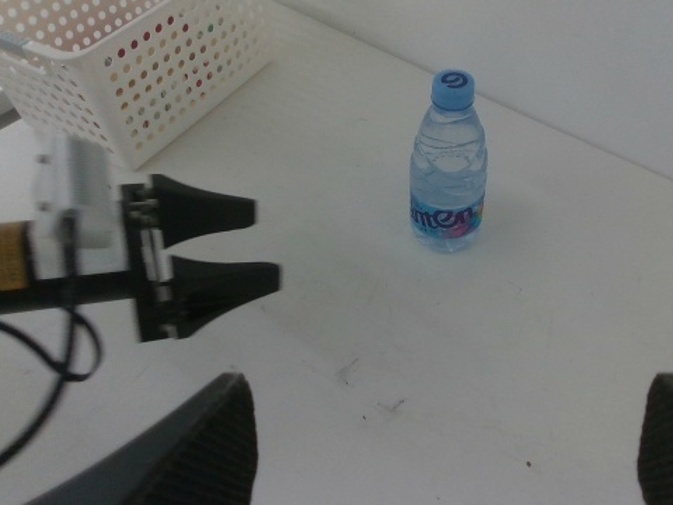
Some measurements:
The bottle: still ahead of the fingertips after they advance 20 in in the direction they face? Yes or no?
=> no
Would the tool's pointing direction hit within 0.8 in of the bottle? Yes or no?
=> no
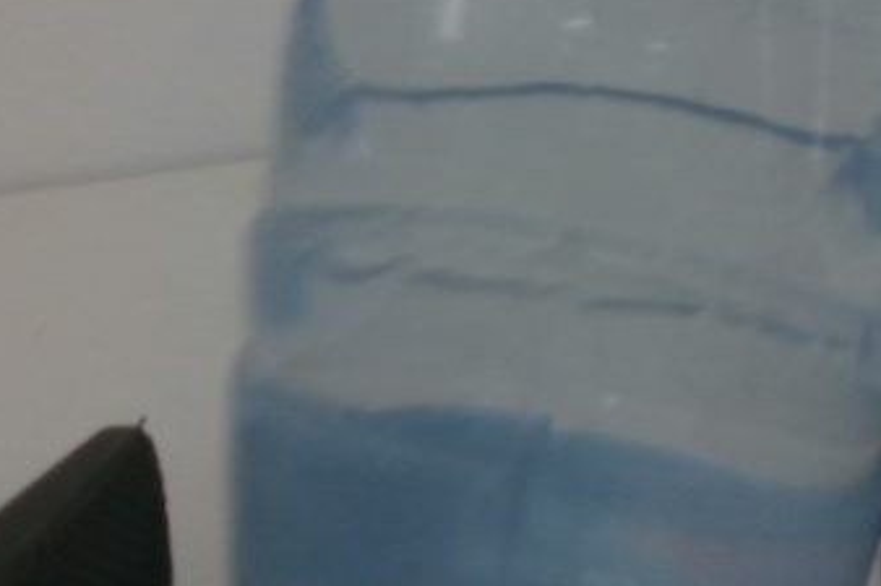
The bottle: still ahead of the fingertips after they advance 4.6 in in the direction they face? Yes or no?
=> yes
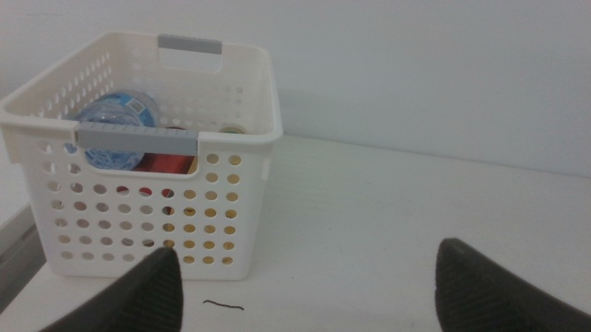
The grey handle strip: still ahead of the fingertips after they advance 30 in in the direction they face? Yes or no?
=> no
